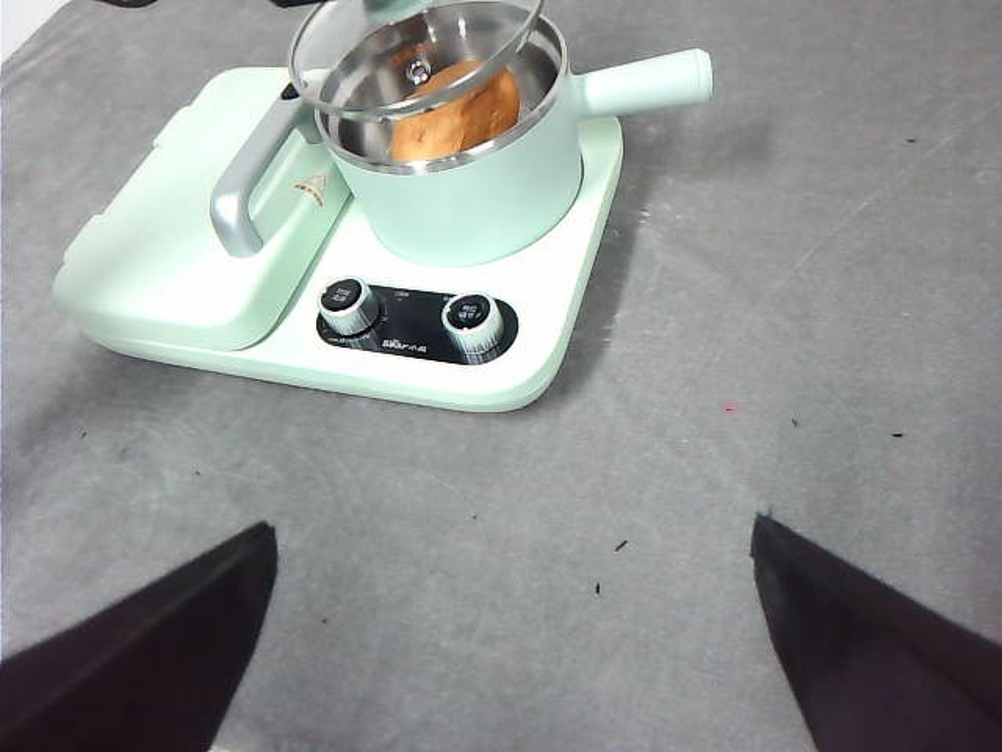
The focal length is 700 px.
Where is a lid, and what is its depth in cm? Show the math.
Position in the image: (364, 55)
Edges: (290, 60), (511, 60)
Size in pixels = 511 - 290 = 221 px
Real size ≈ 13.2 cm
Distance from the camera = focal length × real size / size in pixels = 700 × 13.2 / 221 = 41.8 cm
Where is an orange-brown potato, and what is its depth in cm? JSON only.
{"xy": [486, 110], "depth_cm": 41.9}
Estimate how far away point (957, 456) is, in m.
0.379
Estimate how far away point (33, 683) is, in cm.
7.4
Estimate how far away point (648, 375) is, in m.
0.446
